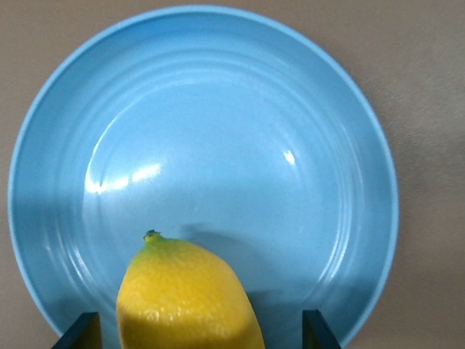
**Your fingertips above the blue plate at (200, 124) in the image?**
no

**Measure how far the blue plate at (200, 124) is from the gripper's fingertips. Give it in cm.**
~9.8 centimeters

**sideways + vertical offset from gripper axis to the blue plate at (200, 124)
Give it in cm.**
0.2 centimeters left; 9.3 centimeters up

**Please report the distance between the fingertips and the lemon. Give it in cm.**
~2.9 centimeters

